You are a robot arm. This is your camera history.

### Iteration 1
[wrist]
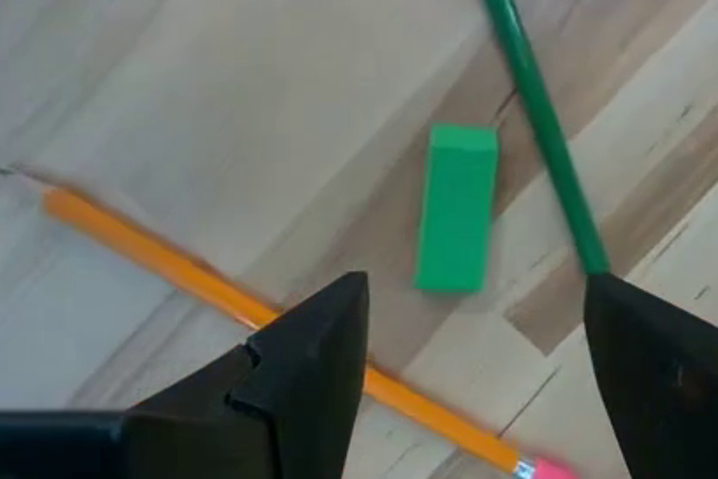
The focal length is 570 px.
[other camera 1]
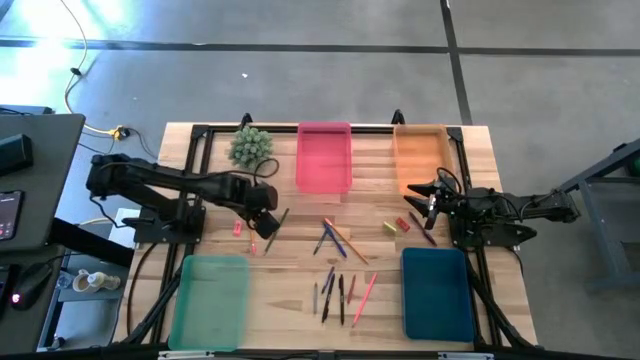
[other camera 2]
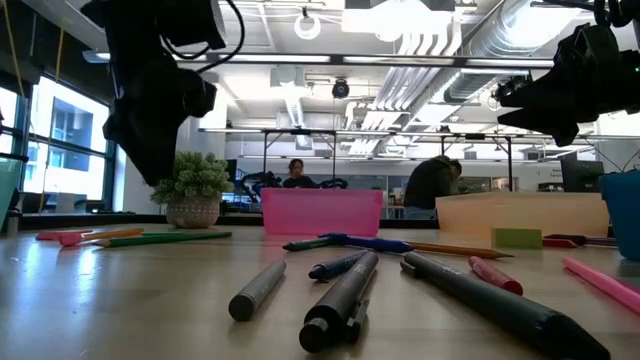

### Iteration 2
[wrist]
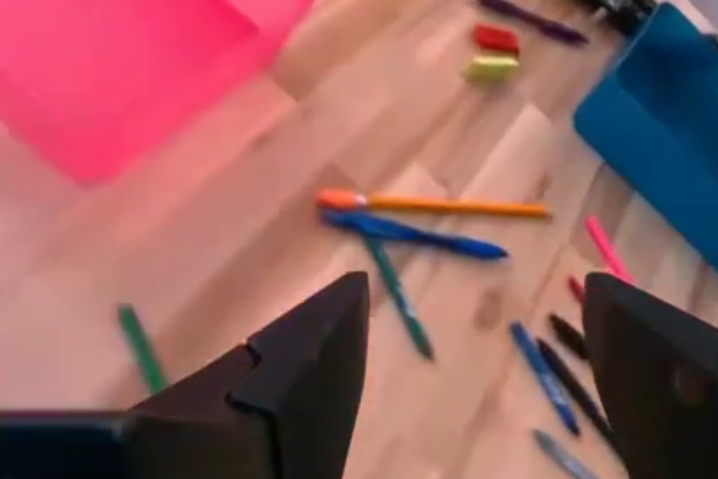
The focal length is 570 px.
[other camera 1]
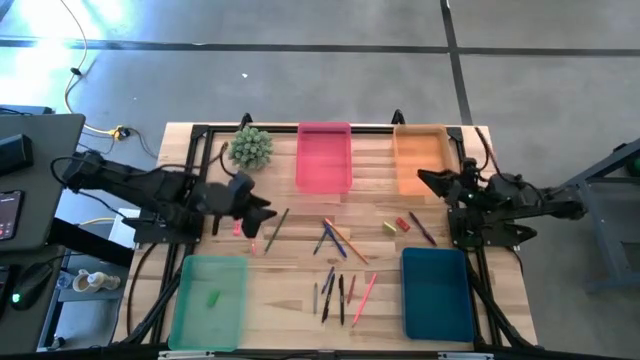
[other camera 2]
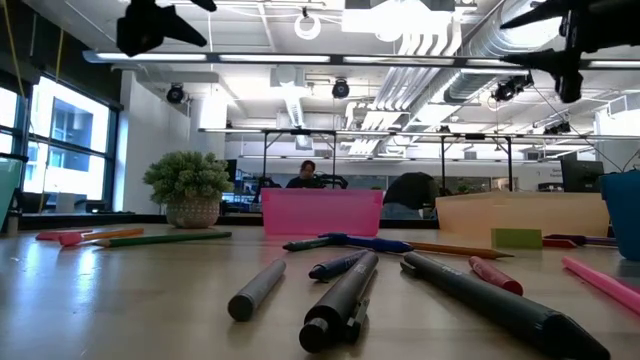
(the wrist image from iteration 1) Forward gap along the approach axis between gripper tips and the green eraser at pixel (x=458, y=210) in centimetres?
6.0 centimetres
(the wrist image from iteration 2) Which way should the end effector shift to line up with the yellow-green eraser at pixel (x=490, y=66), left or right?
right
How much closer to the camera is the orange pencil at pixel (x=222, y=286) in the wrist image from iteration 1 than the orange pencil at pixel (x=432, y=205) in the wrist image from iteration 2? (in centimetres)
24.4 centimetres
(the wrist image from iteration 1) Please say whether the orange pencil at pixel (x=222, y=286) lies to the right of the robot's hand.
nope
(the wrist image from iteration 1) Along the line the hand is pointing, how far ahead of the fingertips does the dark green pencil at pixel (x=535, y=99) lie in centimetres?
7.2 centimetres
